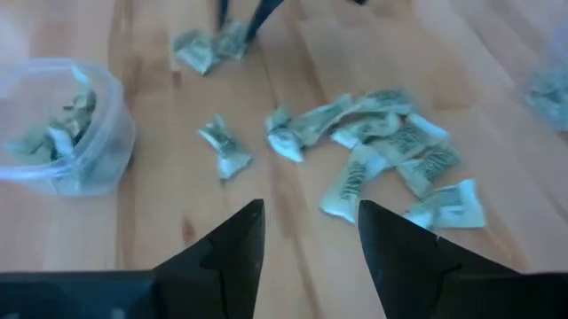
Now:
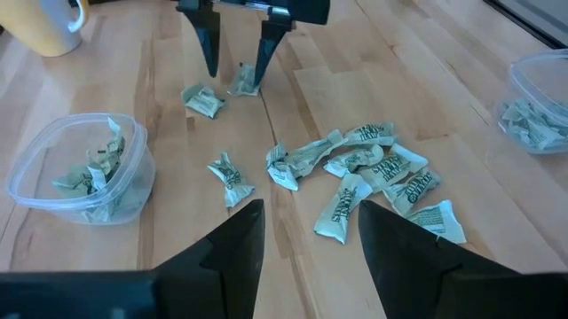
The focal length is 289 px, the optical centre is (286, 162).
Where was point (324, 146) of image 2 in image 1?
[332, 112]
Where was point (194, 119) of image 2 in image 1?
[181, 75]
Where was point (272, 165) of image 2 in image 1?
[272, 132]
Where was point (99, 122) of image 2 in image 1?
[63, 71]
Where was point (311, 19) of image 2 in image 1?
moved
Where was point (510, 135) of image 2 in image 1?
[537, 108]
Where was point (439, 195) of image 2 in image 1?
[459, 173]
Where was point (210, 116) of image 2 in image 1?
[201, 72]
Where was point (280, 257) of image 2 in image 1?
[282, 237]
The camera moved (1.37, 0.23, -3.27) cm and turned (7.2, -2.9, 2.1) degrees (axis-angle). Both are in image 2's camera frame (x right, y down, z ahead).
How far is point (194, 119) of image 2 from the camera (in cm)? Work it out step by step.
Match in image 1: (181, 75)
Lens distortion: small
Corrected for the turn = (181, 75) rotated by (-7.2, 2.9, -2.1) degrees = (198, 118)
Disparity in x = 198 - 194 = 4 px, too small to triangulate
Estimated depth ≈ 30.8 cm
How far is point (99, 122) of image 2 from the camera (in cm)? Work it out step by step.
Match in image 1: (63, 71)
Lens distortion: small
Corrected for the turn = (63, 71) rotated by (-7.2, 2.9, -2.1) degrees = (89, 119)
Disparity in x = 89 - 99 = -10 px
Pixels from centre = 89 - 286 = -197 px
Depth = (focal length * move right - pixels from centre * move ahead) / disparity = (289 * 1.37 - (-197) * (-3.27)) / (-10) = (395.93 - 644.19) / (-10) = -248.26 / (-10) = 24.8 cm
